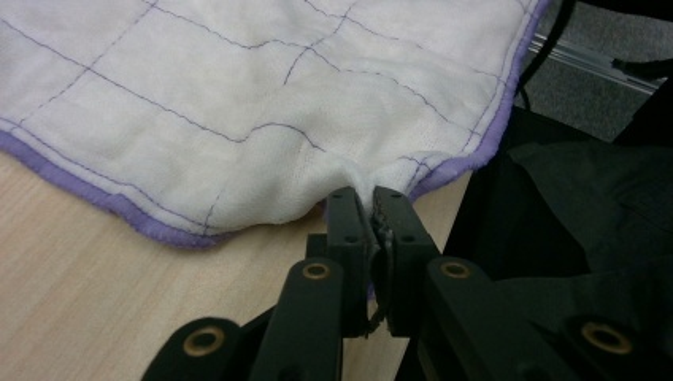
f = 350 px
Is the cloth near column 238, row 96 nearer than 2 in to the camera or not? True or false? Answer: false
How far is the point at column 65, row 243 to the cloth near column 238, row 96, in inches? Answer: about 3.1 in
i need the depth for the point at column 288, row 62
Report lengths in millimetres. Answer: about 144 mm
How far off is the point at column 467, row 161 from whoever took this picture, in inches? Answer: about 4.8 in
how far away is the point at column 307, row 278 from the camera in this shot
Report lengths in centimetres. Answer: about 6.5 cm
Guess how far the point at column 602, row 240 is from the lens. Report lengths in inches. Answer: about 9.0 in
